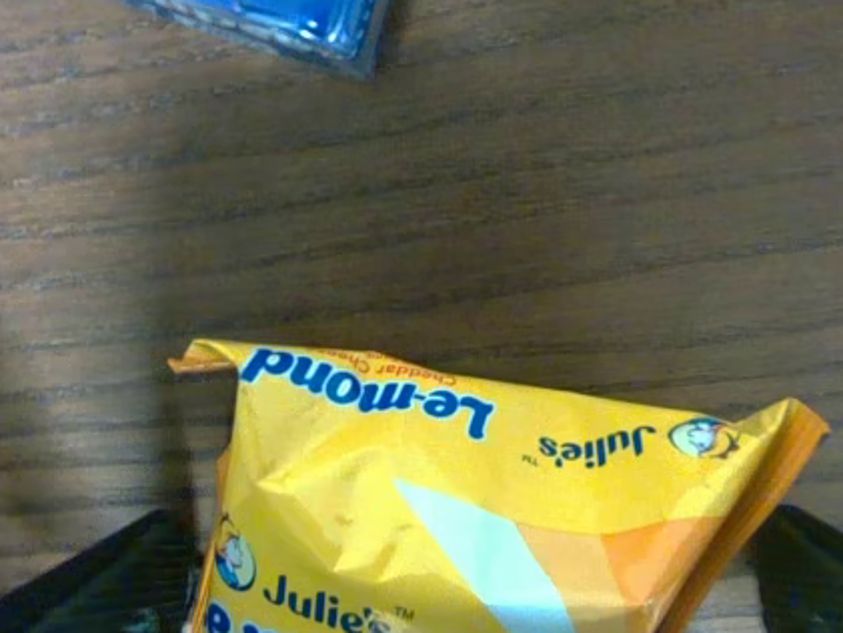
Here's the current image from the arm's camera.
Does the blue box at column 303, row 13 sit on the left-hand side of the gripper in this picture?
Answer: yep
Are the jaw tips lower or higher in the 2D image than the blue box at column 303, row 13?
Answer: lower
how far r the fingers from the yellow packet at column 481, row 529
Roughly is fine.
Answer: approx. 3 cm
